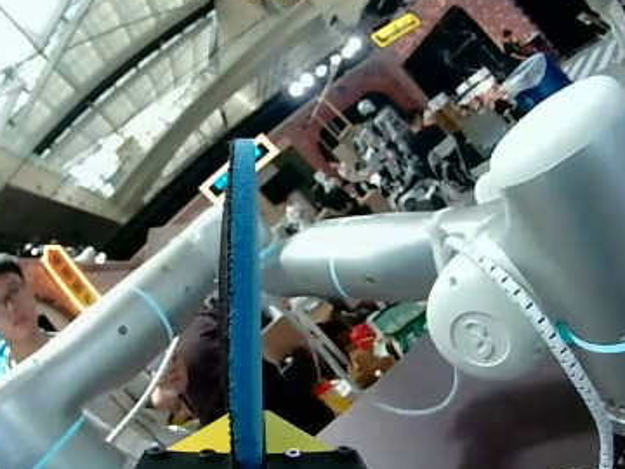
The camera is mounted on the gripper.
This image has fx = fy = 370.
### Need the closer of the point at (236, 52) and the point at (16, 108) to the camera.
The point at (16, 108)

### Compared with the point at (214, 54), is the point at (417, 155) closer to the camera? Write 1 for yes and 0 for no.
1

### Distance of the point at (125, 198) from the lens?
Around 21.8 feet

